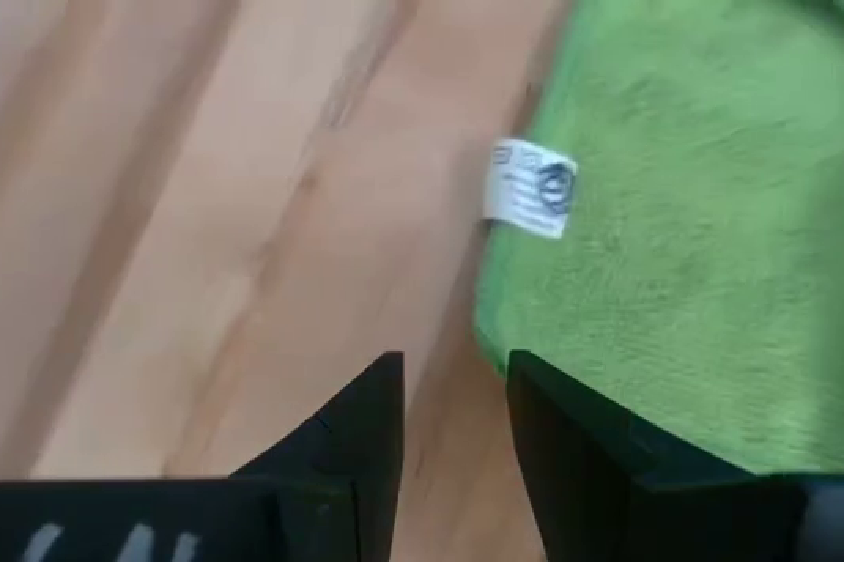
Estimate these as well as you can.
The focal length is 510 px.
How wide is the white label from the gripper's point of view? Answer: 0.021 metres
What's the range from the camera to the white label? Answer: 0.125 metres
